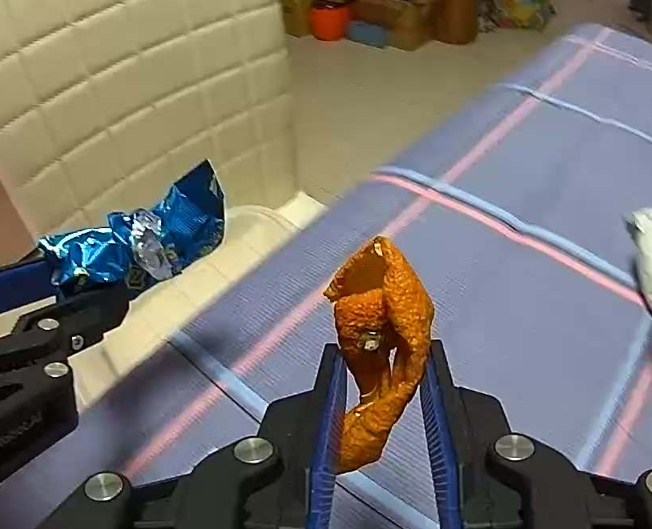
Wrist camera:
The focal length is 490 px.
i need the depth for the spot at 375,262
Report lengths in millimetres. 116 millimetres.
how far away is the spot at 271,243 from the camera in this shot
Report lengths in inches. 20.7 inches.
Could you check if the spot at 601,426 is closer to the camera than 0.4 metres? Yes.
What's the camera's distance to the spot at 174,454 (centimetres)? 19.7 centimetres.
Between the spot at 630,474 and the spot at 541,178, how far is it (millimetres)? 198 millimetres.
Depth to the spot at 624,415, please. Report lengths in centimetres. 18.6 centimetres.
